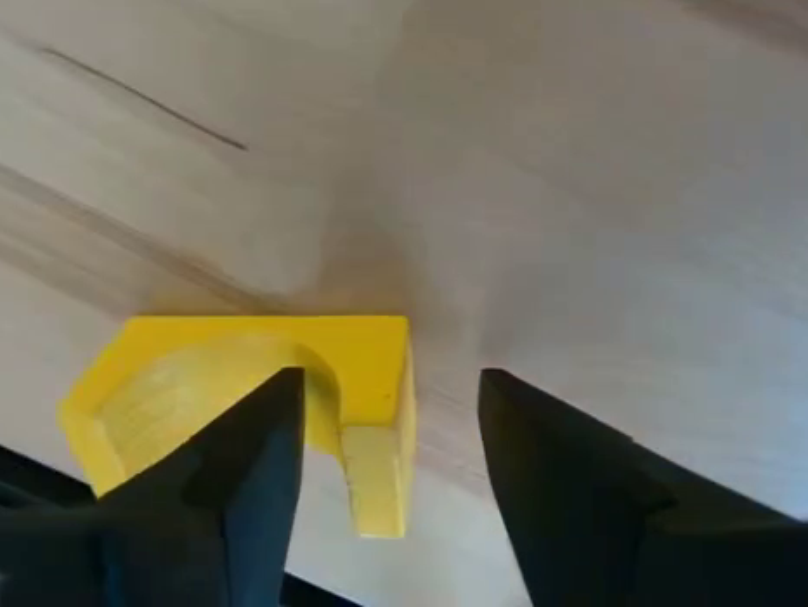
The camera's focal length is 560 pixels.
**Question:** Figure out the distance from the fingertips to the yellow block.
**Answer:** 42 mm

